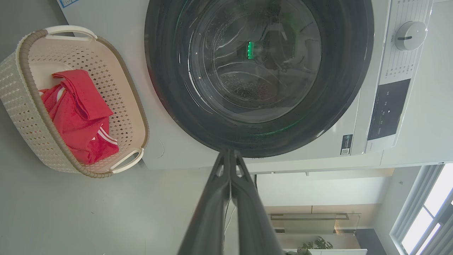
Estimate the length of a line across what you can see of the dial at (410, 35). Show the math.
Actual span: about 5.7 cm
Opposite edges: (410, 21), (410, 50)
Apparent span = 50 - 21 = 29 px
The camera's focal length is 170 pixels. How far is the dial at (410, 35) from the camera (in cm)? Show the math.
Depth = focal length * actual span / apparent span = 170 * 5.7 / 29 = 33.4 cm
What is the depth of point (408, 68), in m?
0.373
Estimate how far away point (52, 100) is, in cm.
34.0
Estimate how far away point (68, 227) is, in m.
0.406
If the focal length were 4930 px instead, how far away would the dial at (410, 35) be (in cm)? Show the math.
Depth = focal length * actual span / apparent span = 4930 * 5.7 / 29 = 969.0 cm
